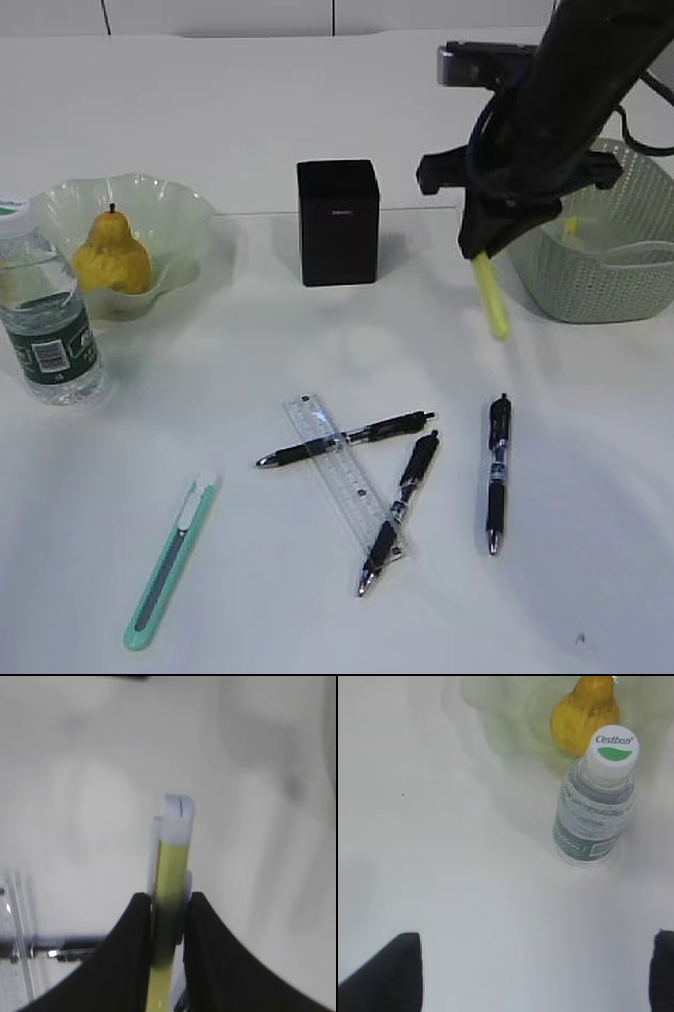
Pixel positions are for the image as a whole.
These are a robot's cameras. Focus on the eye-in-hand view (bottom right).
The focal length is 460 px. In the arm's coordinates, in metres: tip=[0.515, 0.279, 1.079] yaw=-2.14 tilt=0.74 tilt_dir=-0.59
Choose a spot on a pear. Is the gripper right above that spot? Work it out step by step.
Pear: at (584, 707)
Spot straight below the gripper: (523, 1005)
Gap right in the image ≈ 0.052 m
Gap up in the image ≈ 0.260 m
Image right, in the arm's axes = (cos(yaw), sin(yaw)) = (cos(-2.14), sin(-2.14)) = (-0.539, -0.842)
Image up, in the arm's axes = (-sin(yaw), cos(yaw)) = (0.842, -0.539)
Move = gap right × image right + gap up × image up = 0.052 × (-0.539, -0.842) + 0.260 × (0.842, -0.539) = (0.191, -0.184) m
New position = tip + move = (0.515, 0.279) + (0.191, -0.184) = (0.706, 0.095) m
Length of the move = √(0.191² + (-0.184)²) = 0.265 m
Lined up (within 0.02 m)? 0.265 ≥ 0.02, so no
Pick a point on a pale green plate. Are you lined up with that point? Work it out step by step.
Pale green plate: at (498, 689)
Spot straight below the gripper: (523, 1005)
Gap right in the image ≈ -0.032 m
Gap up in the image ≈ 0.315 m
Image right, in the arm's axes = (cos(yaw), sin(yaw)) = (cos(-2.14), sin(-2.14)) = (-0.539, -0.842)
Image up, in the arm's axes = (-sin(yaw), cos(yaw)) = (0.842, -0.539)
Move = gap right × image right + gap up × image up = -0.032 × (-0.539, -0.842) + 0.315 × (0.842, -0.539) = (0.282, -0.143) m
New position = tip + move = (0.515, 0.279) + (0.282, -0.143) = (0.797, 0.136) m
Length of the move = √(0.282² + (-0.143)²) = 0.316 m
Lined up (within 0.02 m)? 0.316 ≥ 0.02, so no
